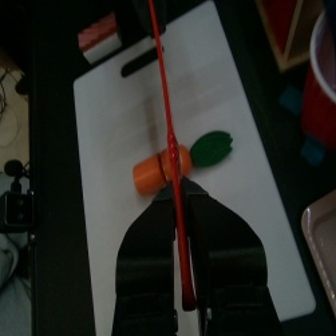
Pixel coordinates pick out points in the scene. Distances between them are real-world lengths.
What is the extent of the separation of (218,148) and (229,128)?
0.03 metres

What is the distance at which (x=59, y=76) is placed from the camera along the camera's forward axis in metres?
0.44

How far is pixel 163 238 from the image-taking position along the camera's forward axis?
0.08m

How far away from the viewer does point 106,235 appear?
1.089 feet

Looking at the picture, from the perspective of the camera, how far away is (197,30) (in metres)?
0.36

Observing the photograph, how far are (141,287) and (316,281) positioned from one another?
10.17 inches

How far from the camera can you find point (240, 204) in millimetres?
280

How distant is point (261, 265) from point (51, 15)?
1.950 feet

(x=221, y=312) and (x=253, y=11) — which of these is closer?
(x=221, y=312)

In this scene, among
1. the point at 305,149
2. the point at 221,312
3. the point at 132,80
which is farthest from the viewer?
the point at 132,80

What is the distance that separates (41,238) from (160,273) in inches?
14.96

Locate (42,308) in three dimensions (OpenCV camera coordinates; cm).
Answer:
(-20.6, 17.3, 34.4)

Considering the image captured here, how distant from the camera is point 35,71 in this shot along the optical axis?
46.5 centimetres

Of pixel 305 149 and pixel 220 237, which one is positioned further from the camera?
pixel 305 149

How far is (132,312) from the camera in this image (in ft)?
0.23

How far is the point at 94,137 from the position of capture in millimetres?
376

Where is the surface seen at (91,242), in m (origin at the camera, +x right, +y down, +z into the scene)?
(-0.122, 0.090, 0.337)
